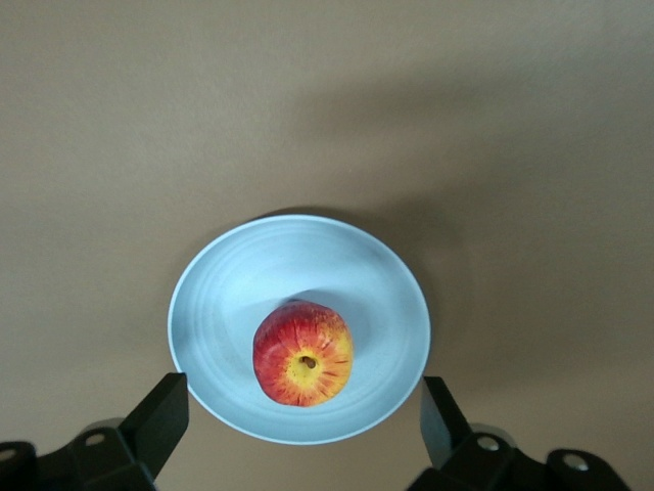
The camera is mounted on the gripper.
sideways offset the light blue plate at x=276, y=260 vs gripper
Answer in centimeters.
3 cm to the left
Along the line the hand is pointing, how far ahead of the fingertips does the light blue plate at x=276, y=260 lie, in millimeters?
142 mm
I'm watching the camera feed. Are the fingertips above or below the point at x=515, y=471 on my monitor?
above
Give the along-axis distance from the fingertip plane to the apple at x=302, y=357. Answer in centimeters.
10 cm
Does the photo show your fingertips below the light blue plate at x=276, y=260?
yes
